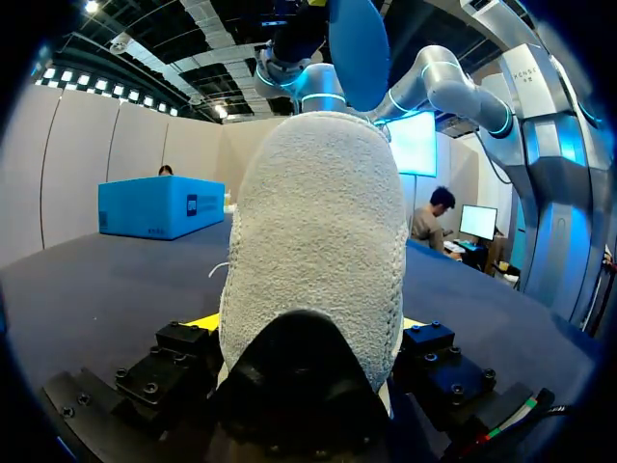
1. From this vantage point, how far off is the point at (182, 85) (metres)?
I'd estimate 3.252 metres.
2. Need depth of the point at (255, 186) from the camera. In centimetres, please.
Somewhere near 6.7 centimetres.
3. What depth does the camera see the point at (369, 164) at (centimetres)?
Estimated at 6.7 centimetres.
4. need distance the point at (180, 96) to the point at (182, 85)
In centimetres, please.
About 38.9 centimetres, straight-line.
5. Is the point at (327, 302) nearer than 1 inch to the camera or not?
no
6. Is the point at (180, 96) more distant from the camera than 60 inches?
yes
